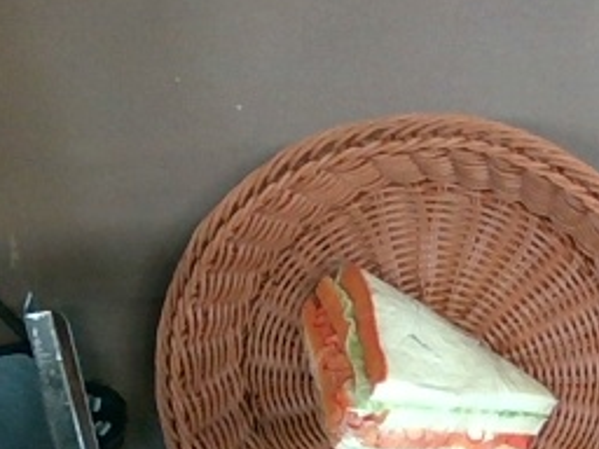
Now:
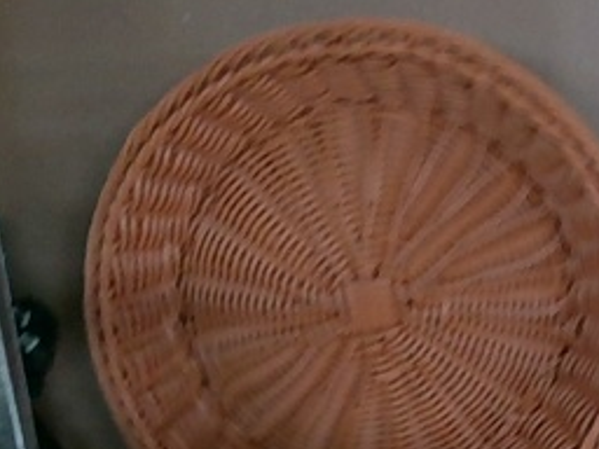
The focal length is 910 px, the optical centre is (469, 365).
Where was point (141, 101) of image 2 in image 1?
[199, 191]
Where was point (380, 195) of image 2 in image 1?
[435, 272]
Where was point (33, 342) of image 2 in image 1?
[106, 426]
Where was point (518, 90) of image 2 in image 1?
[570, 174]
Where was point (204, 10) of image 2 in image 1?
[257, 101]
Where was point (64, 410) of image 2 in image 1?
out of view
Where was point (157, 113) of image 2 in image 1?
[220, 212]
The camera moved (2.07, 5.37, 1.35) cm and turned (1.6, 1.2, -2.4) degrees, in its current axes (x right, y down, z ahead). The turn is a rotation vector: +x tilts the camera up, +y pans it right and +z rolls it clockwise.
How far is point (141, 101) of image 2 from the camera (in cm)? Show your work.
Same point in image 1: (199, 191)
Lens distortion: small
With the camera's turn undone = (199, 191) rotated by (-1.6, -1.2, 2.4) degrees = (187, 205)
Disparity in y = 205 − 101 = 104 px
Pixels from centre = 205 − 365 = -160 px
Depth = (focal length × move down − pixels from centre × move ahead) ÷ disparity = (910 × 5.37 − (-160) × 1.35) ÷ 104 = (4886.7 − (-216)) ÷ 104 = 5102.7 ÷ 104 = 49.1 cm
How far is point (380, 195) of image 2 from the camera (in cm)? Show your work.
Same point in image 1: (435, 272)
Lens distortion: small
With the camera's turn undone = (435, 272) rotated by (-1.6, -1.2, 2.4) degrees = (419, 296)
Disparity in y = 296 − 195 = 101 px
Pixels from centre = 296 − 365 = -69 px
Depth = (focal length × move down − pixels from centre × move ahead) ÷ disparity = (910 × 5.37 − (-69) × 1.35) ÷ 101 = (4886.7 − (-93.15)) ÷ 101 = 4979.85 ÷ 101 = 49.3 cm
